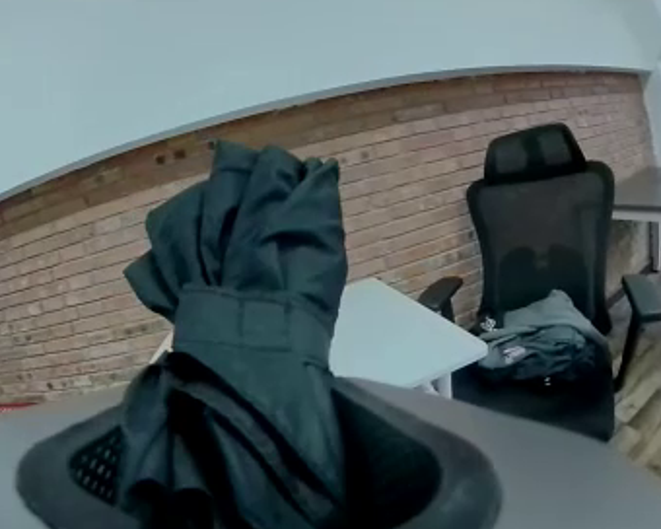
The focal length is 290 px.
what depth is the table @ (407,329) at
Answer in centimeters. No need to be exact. 71 centimeters
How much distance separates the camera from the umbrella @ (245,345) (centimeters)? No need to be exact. 10 centimeters
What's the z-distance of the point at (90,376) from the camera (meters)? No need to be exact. 0.91 meters
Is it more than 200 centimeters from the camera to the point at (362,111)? no
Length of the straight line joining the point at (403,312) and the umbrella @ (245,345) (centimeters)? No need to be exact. 74 centimeters
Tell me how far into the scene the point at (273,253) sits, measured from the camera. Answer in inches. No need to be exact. 4 inches
